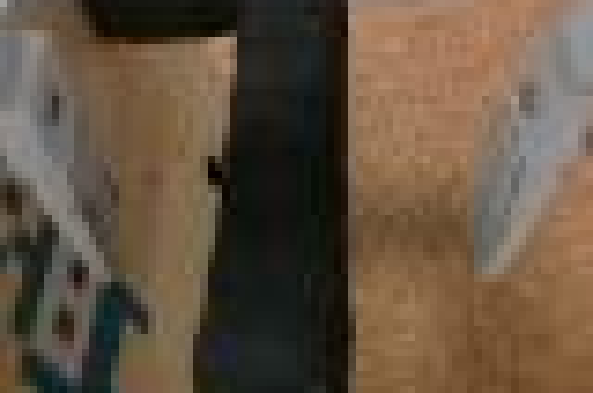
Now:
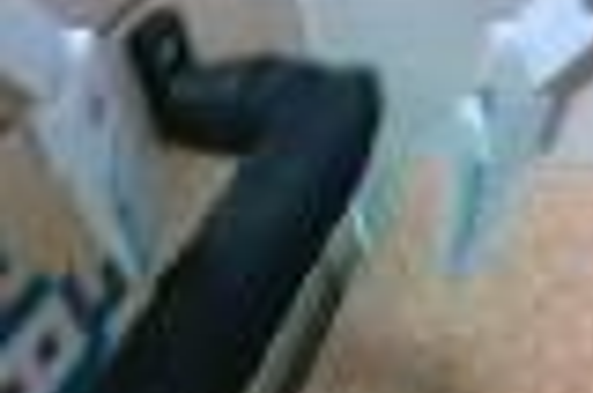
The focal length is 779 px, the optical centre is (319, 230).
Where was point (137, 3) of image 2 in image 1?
out of view
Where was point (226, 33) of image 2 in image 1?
out of view
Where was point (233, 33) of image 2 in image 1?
out of view
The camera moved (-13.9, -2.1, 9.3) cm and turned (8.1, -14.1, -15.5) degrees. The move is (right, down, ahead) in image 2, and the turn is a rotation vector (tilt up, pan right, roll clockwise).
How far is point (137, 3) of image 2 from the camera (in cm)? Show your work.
In image 1: out of view, so can't triangulate
Depth by eye ≈ 24.5 cm
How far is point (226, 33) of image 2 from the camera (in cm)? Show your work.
In image 1: out of view, so can't triangulate
Depth by eye ≈ 30.4 cm
